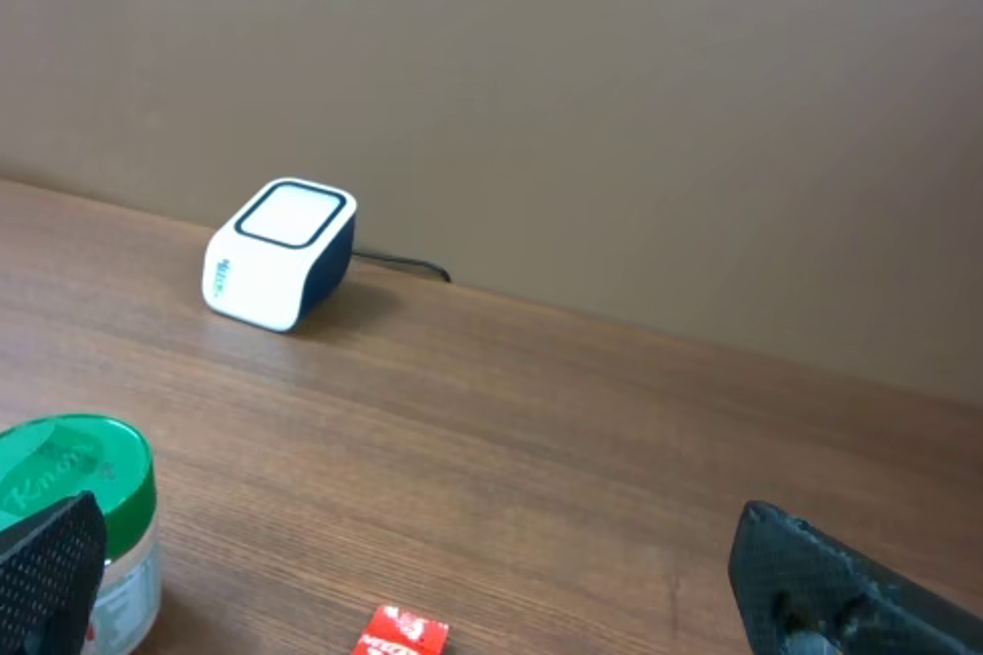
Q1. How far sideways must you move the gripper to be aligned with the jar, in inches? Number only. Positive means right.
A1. -5.3

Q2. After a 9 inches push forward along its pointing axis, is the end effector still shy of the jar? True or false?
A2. False

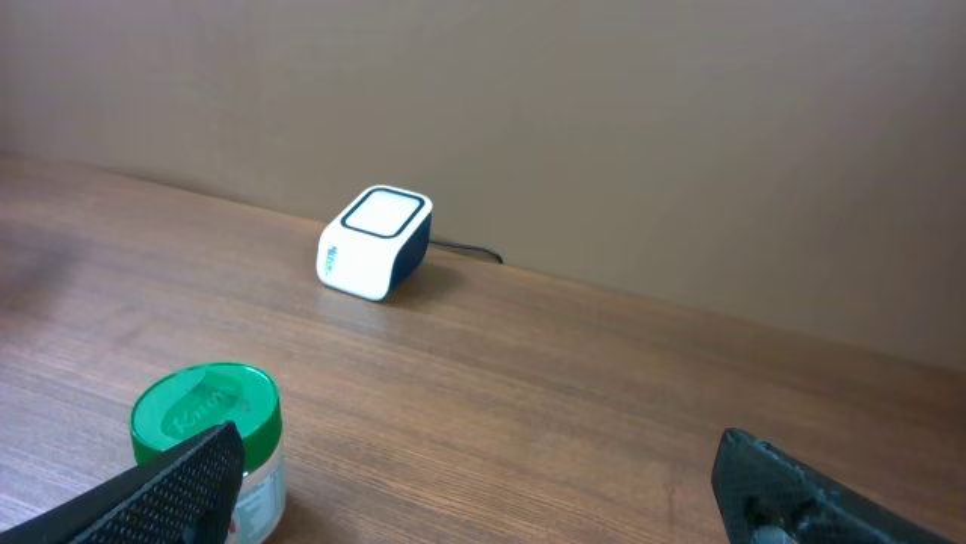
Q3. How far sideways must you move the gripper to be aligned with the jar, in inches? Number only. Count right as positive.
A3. -5.3

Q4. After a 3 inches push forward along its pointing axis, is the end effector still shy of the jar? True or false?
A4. True

